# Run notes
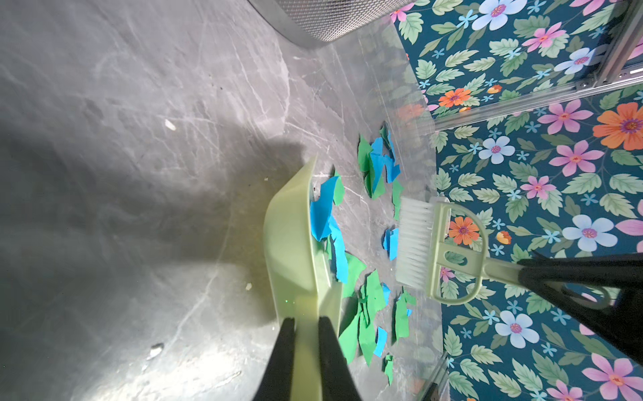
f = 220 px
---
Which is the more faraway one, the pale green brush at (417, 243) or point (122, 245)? the pale green brush at (417, 243)
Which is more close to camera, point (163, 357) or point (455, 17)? point (163, 357)
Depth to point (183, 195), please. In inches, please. 4.9 inches
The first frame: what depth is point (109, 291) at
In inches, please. 3.9 inches
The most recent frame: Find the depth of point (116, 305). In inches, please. 3.9 inches
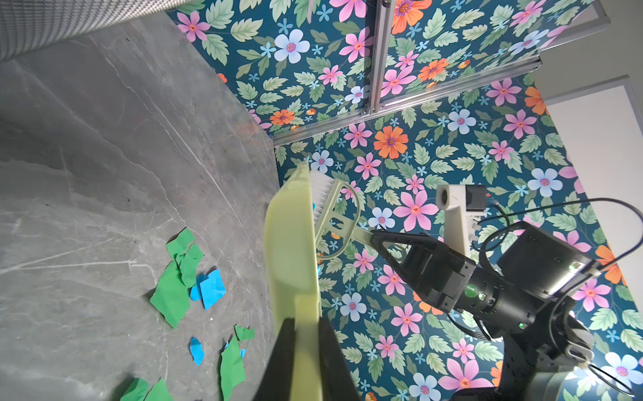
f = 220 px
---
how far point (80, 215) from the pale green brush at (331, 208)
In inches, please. 10.2 inches
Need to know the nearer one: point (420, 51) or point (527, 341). point (527, 341)
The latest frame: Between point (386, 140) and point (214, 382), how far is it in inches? 31.5 inches
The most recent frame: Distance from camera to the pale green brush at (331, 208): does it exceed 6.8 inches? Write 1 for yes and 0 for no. 1
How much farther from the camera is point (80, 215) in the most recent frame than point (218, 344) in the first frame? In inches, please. 2.5 inches
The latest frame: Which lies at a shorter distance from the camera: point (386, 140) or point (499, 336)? point (499, 336)
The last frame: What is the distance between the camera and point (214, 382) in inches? 12.3 inches
